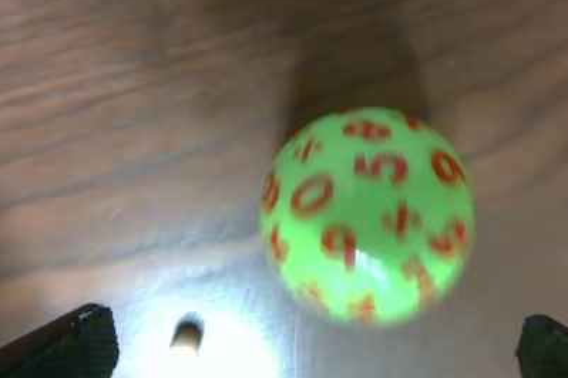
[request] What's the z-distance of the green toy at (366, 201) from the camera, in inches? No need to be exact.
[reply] Estimated at 5 in.
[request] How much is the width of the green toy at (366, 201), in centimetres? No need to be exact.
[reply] About 6 cm.
